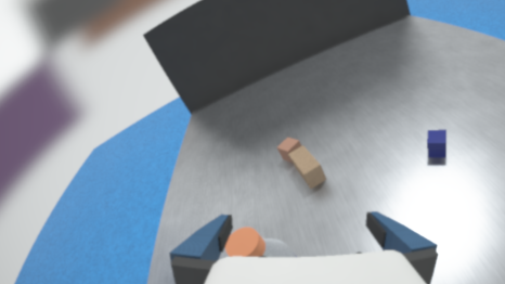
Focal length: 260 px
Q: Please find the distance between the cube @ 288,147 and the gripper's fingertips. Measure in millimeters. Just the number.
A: 304
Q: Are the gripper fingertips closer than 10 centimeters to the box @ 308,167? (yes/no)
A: no
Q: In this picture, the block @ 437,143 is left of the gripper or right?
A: right
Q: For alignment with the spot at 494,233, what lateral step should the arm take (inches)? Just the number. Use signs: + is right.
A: 8.9
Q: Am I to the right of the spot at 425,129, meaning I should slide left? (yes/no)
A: no
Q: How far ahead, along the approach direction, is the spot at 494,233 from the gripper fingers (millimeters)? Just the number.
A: 55
